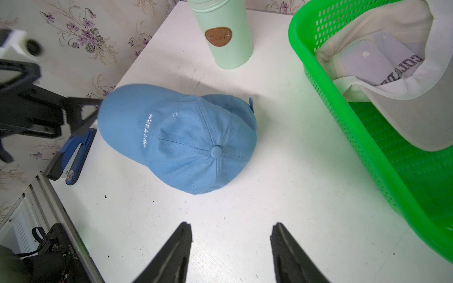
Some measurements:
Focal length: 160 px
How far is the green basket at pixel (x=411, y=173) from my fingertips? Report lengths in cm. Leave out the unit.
29.7
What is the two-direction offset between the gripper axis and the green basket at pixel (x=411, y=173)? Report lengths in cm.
26.4 right, 5.4 down
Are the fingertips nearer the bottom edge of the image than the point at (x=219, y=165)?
yes
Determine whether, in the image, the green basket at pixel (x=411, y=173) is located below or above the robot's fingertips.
above
